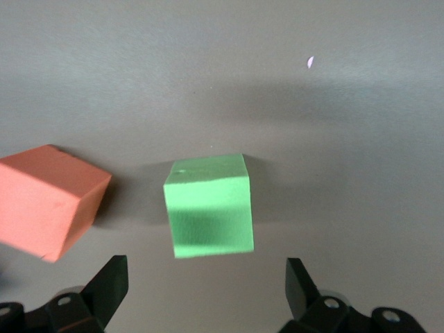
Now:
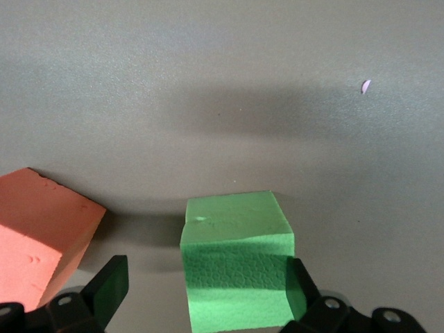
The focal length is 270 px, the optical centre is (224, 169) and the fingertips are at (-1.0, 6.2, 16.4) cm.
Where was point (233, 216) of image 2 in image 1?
[207, 168]
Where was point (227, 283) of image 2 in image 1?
[200, 216]
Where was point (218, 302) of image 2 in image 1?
[194, 231]
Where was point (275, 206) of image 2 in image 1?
[240, 161]
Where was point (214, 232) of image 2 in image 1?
[190, 178]
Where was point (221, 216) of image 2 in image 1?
[198, 169]
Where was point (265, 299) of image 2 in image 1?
[229, 229]
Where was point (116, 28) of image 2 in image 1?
[109, 30]
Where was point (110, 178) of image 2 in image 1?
[113, 150]
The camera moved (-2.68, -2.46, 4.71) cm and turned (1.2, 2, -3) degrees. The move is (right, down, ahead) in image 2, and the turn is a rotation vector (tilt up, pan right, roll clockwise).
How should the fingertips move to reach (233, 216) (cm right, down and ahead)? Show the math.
In image 1: (207, 168)
Lens distortion: small
Corrected for the turn = (207, 168) rotated by (-1.2, -2, 3) degrees = (197, 173)
Disparity in y = 173 - 216 = -43 px
Pixels from centre = 173 - 169 = 4 px
Depth = (focal length · move down - pixels from centre · move ahead) / disparity = (270 · (-2.46) - 4 · 4.71) / (-43) = (-664.2 - 18.84) / (-43) = -683.04 / (-43) = 15.9 cm
Right of the camera = (x - centre x) · depth / focal length = (233 - 224) · 15.9 / 270 = 0.5 cm
Down from the camera = (y - centre y) · depth / focal length = (216 - 169) · 15.9 / 270 = 2.8 cm
From the fingertips = (right, down, depth) - fingertips = (0.5, 2.8, 15.9) - (-1.0, 6.2, 16.4) = (1.5, -3.4, -0.5) cm
Between the fingers? no
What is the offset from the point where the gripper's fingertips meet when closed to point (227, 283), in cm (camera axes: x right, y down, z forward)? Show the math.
In image 1: (200, 216)
Lens distortion: small
Corrected for the turn = (200, 216) rotated by (-1.2, -2, 3) degrees = (188, 220)
Disparity in y = 220 - 283 = -63 px
Pixels from centre = 220 - 169 = 51 px
Depth = (focal length · move down - pixels from centre · move ahead) / disparity = (270 · (-2.46) - 51 · 4.71) / (-63) = (-664.2 - 240.21) / (-63) = -904.41 / (-63) = 14.4 cm
Right of the camera = (x - centre x) · depth / focal length = (227 - 224) · 14.4 / 270 = 0.2 cm
Down from the camera = (y - centre y) · depth / focal length = (283 - 169) · 14.4 / 270 = 6.1 cm
From the fingertips = (right, down, depth) - fingertips = (0.2, 6.1, 14.4) - (-1.0, 6.2, 16.4) = (1.2, -0.1, -2.0) cm
Between the fingers? yes
